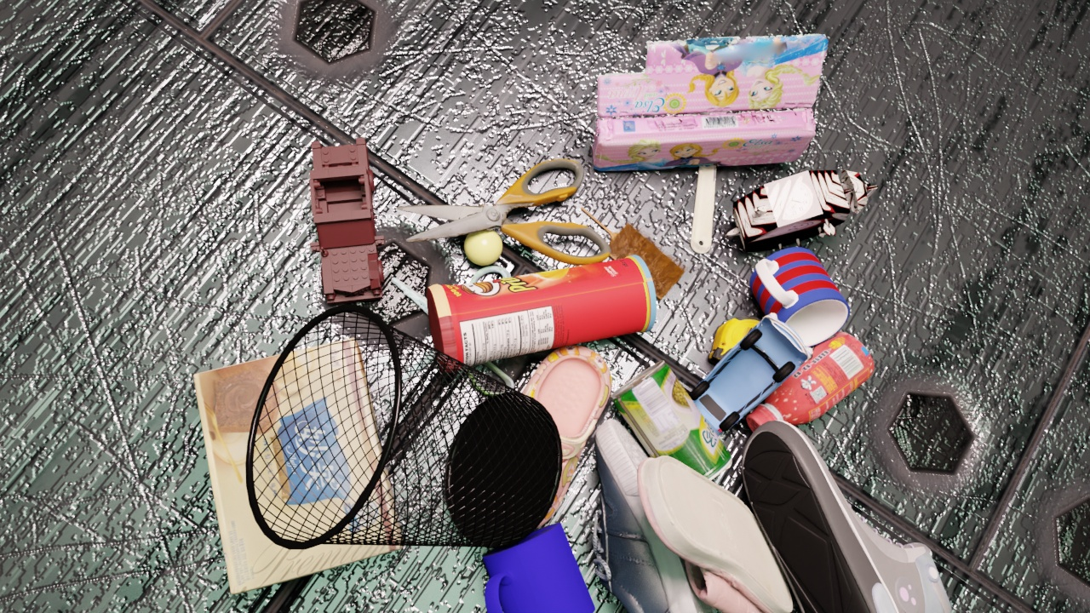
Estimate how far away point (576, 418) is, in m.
0.720
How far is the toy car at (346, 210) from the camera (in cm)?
79.6
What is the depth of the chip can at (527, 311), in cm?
77.4
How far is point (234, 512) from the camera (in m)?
0.714
